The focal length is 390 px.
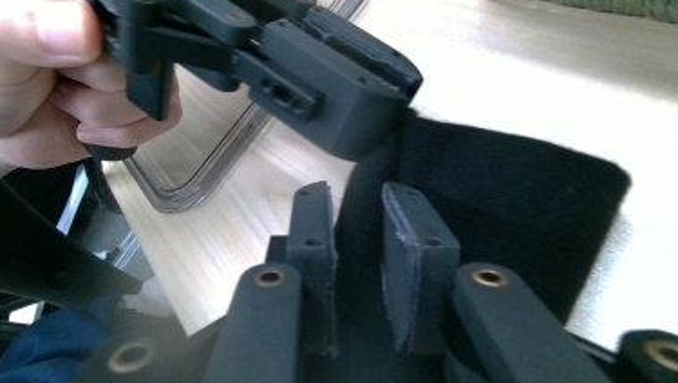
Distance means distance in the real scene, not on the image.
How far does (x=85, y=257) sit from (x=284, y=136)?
1.158 feet

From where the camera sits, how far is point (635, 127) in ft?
0.40

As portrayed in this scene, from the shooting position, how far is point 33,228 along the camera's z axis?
1.219ft

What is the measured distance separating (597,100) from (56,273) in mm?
475

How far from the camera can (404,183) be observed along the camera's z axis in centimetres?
10.2

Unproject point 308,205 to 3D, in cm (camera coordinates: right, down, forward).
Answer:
(-0.7, 0.3, 9.3)

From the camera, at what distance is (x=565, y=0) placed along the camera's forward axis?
146 millimetres

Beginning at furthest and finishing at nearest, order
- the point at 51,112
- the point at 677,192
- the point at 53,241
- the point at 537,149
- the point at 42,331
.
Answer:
the point at 53,241 > the point at 42,331 > the point at 51,112 > the point at 677,192 > the point at 537,149

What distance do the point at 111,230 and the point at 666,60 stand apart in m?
1.51

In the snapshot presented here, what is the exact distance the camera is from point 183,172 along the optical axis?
0.718ft

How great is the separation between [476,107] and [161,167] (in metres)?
0.18

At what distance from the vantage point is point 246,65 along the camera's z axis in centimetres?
10.2

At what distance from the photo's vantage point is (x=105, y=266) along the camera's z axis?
17.25 inches

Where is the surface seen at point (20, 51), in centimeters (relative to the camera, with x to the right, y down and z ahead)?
(-9.5, -4.2, 11.2)

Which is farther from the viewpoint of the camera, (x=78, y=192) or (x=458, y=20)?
(x=78, y=192)

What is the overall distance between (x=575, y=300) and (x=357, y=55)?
78mm

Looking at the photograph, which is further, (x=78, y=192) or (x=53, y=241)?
(x=78, y=192)

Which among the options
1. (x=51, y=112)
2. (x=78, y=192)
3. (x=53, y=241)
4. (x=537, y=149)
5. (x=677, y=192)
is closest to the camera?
(x=537, y=149)

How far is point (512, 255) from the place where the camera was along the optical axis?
0.305ft

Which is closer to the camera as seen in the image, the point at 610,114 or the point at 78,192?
the point at 610,114

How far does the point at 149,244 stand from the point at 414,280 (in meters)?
0.18

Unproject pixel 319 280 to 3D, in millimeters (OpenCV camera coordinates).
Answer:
(-4, 17, 75)

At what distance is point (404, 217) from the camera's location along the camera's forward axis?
84 mm
